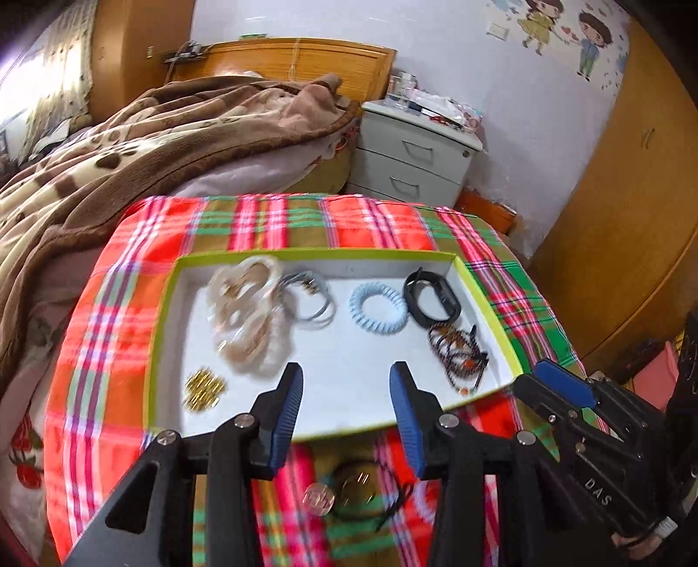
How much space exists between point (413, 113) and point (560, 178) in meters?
0.868

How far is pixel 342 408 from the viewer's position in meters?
0.177

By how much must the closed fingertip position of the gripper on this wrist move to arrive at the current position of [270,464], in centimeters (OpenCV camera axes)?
(-2.1, 1.2, -6.7)

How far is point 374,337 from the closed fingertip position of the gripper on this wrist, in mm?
94

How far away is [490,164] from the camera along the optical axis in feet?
3.141

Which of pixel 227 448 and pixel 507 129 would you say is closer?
pixel 227 448

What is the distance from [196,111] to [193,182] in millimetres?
586

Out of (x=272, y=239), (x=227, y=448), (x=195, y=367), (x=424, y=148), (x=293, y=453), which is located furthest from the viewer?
(x=424, y=148)

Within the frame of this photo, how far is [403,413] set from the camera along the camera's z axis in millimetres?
89

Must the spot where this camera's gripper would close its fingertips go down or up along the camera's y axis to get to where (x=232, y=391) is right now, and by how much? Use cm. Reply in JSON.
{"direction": "down", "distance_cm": 2.9}

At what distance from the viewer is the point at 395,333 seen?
0.228m

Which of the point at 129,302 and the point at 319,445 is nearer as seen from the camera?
the point at 319,445

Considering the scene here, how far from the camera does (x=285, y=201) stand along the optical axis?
324 mm

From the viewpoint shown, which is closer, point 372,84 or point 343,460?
point 343,460

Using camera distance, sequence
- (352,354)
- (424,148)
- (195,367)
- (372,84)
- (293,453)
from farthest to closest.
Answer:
(372,84), (424,148), (352,354), (195,367), (293,453)

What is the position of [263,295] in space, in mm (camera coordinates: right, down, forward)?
(-57, -3, 184)

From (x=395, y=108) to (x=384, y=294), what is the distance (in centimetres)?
78.0

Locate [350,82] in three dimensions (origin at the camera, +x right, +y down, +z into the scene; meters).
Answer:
(0.025, -0.975, 0.913)

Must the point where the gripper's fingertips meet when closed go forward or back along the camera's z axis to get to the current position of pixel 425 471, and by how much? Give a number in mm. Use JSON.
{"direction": "back", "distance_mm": 71}

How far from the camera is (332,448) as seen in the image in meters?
0.158

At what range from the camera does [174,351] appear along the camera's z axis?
0.564 ft

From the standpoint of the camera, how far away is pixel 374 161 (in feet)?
2.690

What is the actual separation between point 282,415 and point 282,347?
11.7cm

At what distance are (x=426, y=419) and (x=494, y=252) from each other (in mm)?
362

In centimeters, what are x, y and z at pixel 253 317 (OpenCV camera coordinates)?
(-5.9, 1.1, 16.6)

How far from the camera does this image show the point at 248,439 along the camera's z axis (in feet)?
0.233

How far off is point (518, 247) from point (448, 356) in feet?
4.595
